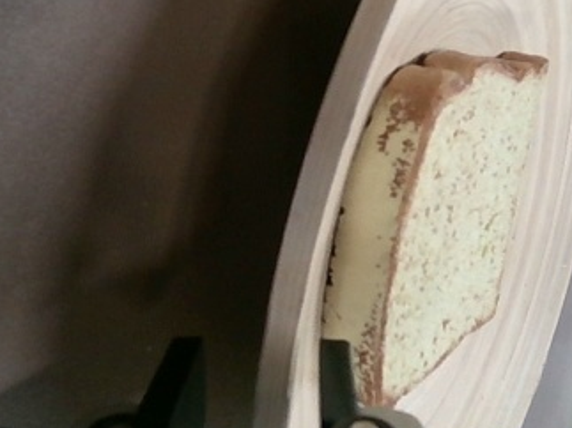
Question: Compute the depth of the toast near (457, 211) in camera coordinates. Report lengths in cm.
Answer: Depth: 21 centimeters.

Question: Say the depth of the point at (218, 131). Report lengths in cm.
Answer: 17 centimeters from the camera.

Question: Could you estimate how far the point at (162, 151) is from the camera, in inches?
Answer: It's 6 inches away.

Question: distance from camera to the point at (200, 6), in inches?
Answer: Somewhere near 6 inches.

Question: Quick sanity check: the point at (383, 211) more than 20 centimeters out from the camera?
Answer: no

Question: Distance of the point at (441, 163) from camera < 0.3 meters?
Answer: yes

